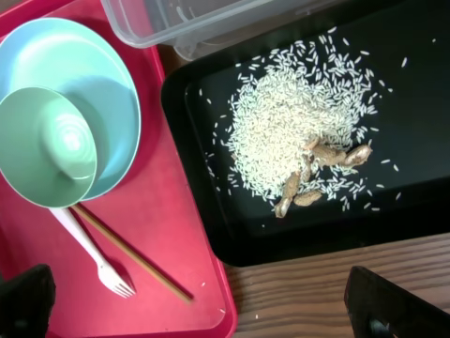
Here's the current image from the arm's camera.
Expressed in the hand's own frame, the displacement to the blue bowl at x=53, y=55 is 15.2 centimeters to the left, 4.7 centimeters up and 25.8 centimeters forward.
The white fork at x=115, y=284 lies to the gripper's left.
To bring the tool in line with the red tray at x=147, y=209, nudge it left.
For the arm to point straight at the white fork at x=115, y=284, its up/down shift in the gripper's own frame is 21.2 centimeters down.
The left/right displacement of the wooden stick at x=84, y=214 relative to the tool tip is 13.6 centimeters to the left.
The axial distance from the jaws to the wooden stick at x=84, y=214 is 22.8 centimeters.
